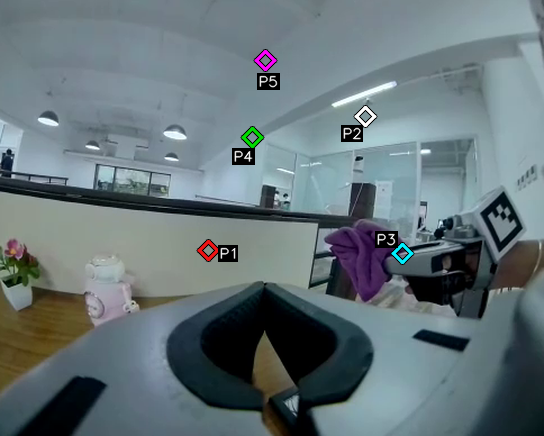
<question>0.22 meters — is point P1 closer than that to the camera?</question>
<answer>no</answer>
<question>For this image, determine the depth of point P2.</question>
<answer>roughly 2.85 meters</answer>
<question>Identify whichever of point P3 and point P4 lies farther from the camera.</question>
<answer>point P4</answer>
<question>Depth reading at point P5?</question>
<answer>roughly 2.31 meters</answer>
